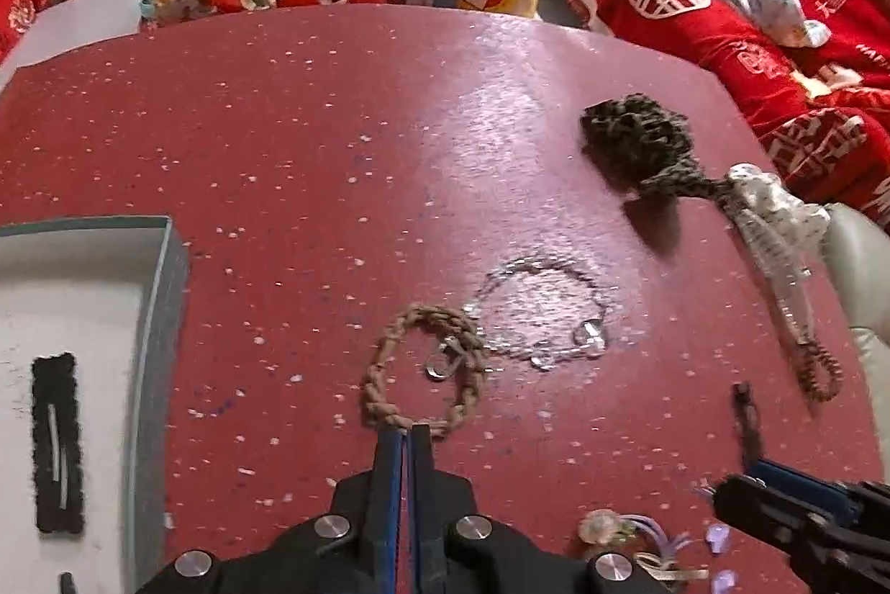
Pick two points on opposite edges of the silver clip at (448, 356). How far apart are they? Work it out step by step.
True span ~ 2.1 cm
Edge pixels: (430, 379), (459, 344)
Apparent span = sqrt((459 - 430)**2 + (379 - 344)**2) = 45 px
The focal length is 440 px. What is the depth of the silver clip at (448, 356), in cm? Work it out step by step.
Distance from the camera = focal length * true span / apparent span = 440 * 2.1 / 45 = 20.5 cm
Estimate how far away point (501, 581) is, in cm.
6.1
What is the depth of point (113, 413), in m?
0.161
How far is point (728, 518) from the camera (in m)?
0.124
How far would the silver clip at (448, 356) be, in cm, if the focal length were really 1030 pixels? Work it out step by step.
Distance from the camera = focal length * true span / apparent span = 1030 * 2.1 / 45 = 48.1 cm
